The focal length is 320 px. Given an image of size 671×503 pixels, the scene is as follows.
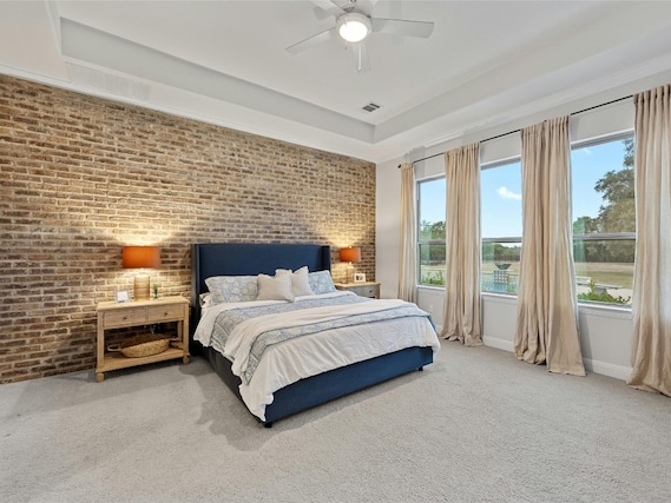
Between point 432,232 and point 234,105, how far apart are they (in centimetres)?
353

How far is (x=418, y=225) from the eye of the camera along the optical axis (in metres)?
5.59

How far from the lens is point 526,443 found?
7.07 feet

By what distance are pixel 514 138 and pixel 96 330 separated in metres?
5.57

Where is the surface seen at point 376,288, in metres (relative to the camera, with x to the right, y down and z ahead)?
(0.78, 0.68, 5.91)

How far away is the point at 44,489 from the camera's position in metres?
1.84

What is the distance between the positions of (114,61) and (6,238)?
204 cm

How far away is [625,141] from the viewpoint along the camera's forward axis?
10.5 ft

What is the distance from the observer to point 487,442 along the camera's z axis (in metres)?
2.18

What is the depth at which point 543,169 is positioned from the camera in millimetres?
3680

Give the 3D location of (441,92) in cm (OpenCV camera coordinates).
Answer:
(140, -208, 413)

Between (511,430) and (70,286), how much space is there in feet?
14.6

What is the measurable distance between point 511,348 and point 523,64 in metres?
3.36

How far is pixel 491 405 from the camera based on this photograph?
2.69m

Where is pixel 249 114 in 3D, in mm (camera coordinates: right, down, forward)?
(-1112, -1788, 4245)

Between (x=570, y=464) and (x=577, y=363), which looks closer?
(x=570, y=464)

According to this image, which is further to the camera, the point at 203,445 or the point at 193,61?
the point at 193,61

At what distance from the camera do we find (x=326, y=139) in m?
5.10

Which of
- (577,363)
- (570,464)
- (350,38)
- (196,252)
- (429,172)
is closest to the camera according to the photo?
(570,464)

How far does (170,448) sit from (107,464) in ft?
1.11

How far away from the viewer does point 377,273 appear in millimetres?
6247

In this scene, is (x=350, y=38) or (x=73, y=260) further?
(x=73, y=260)

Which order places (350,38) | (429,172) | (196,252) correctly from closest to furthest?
(350,38)
(196,252)
(429,172)
